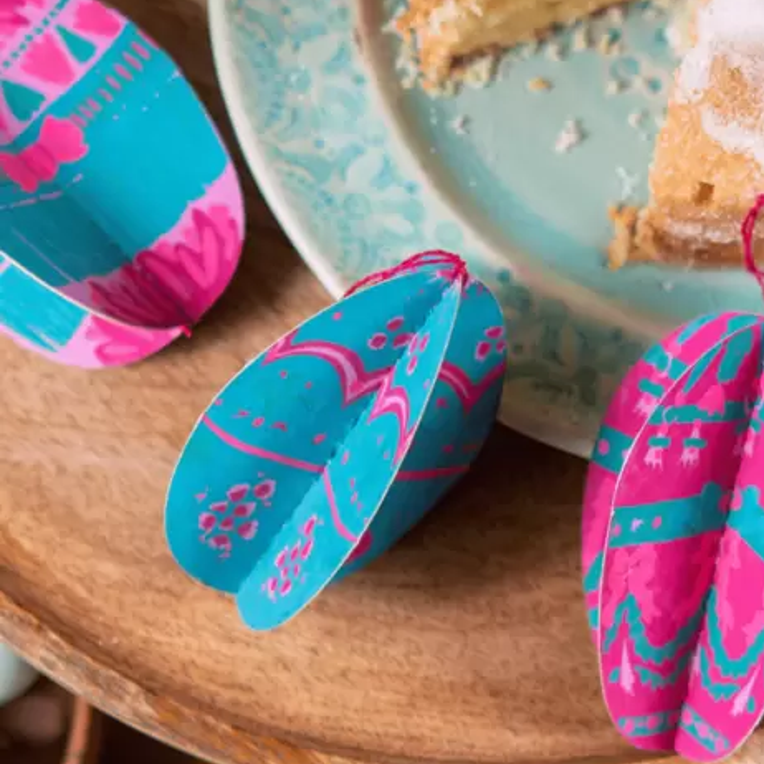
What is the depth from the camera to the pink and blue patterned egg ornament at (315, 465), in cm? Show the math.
Opposite edges: (184, 572), (495, 298)
Actual span parallel to the image plane ≈ 7.8 cm
Apparent span = √((495 - 184)² + (572 - 298)²) = 414 px
Focal length ≈ 1980 px
Distance from the camera = focal length · actual span / apparent span = 1980 · 7.8 / 414 = 37.3 cm
